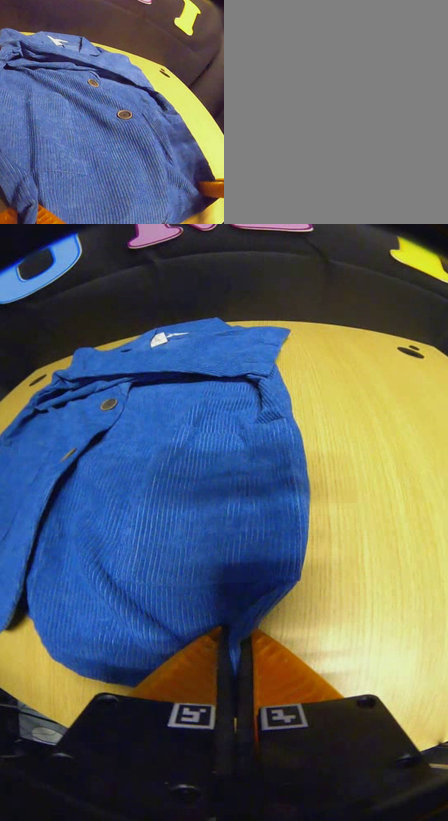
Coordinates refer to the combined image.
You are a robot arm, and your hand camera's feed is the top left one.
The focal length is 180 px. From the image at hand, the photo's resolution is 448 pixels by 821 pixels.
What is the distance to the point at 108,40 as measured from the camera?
0.652 meters

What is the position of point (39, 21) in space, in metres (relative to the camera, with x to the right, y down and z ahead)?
(-0.192, -0.368, 0.496)

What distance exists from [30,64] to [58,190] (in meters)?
0.251

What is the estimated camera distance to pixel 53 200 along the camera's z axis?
0.129 m

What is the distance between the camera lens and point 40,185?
13.2cm

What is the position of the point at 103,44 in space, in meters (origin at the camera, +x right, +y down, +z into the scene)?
(-0.004, -0.306, 0.662)

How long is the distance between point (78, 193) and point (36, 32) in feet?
1.977

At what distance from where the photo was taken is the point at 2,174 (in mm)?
115

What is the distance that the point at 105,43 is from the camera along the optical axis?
0.664 metres

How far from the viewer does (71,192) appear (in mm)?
148

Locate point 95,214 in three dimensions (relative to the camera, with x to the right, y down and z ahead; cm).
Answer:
(-0.6, 11.1, 14.3)

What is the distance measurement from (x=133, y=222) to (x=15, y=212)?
125 mm

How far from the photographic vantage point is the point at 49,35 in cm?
54.9

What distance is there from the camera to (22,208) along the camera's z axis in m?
0.098

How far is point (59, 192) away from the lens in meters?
0.139
